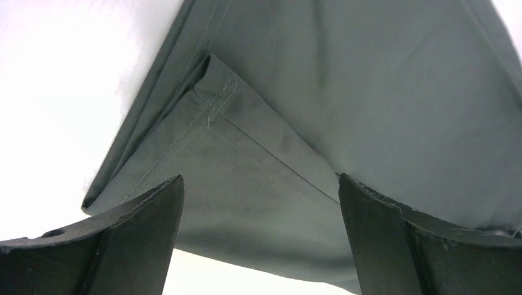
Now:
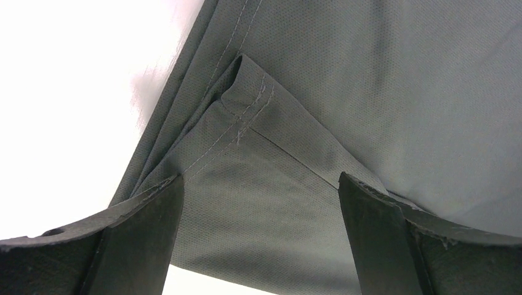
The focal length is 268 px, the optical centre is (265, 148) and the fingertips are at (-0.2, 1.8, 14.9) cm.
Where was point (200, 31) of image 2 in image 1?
[175, 34]
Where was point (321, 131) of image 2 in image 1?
[276, 119]
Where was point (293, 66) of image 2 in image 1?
[253, 66]
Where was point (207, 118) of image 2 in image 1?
[181, 105]
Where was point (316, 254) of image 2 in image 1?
[278, 230]
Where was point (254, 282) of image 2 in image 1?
[223, 256]
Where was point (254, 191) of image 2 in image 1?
[222, 171]
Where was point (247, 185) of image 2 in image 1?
[216, 166]
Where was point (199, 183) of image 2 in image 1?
[175, 165]
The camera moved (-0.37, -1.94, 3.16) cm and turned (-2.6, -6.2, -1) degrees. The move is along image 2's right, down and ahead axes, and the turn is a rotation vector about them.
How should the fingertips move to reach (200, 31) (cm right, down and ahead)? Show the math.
Same point in image 1: (175, 34)
Lens distortion: small
Corrected for the turn = (175, 34) rotated by (2.6, 6.2, 1) degrees = (207, 22)
Shift in y = 22 - 31 = -9 px, too small to triangulate
Estimated depth ≈ 12.9 cm
Right of the camera = (x - centre x) × depth / focal length = (200 - 265) × 12.9 / 268 = -3.1 cm
Down from the camera = (y - centre y) × depth / focal length = (31 - 148) × 12.9 / 268 = -5.6 cm
From the fingertips = (right, down, depth) - fingertips = (-3.1, -5.6, 12.9) - (-0.2, 1.8, 14.9) = (-2.9, -7.4, -2.0) cm
Would closing now pinch that exact spot? no
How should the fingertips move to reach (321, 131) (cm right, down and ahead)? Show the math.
Same point in image 1: (276, 119)
Lens distortion: small
Corrected for the turn = (276, 119) rotated by (2.6, 6.2, 1) degrees = (306, 107)
Shift in y = 107 - 131 = -24 px
Pixels from centre = 107 - 148 = -41 px
Depth = (focal length × move down - pixels from centre × move ahead) / shift = (268 × (-1.94) - (-41) × 3.16) / (-24) = (-519.92 - (-129.56)) / (-24) = -390.36 / (-24) = 16.3 cm
Right of the camera = (x - centre x) × depth / focal length = (321 - 265) × 16.3 / 268 = 3.4 cm
Down from the camera = (y - centre y) × depth / focal length = (131 - 148) × 16.3 / 268 = -1.0 cm
From the fingertips = (right, down, depth) - fingertips = (3.4, -1.0, 16.3) - (-0.2, 1.8, 14.9) = (3.6, -2.8, 1.4) cm
Would closing now pinch that exact spot? no
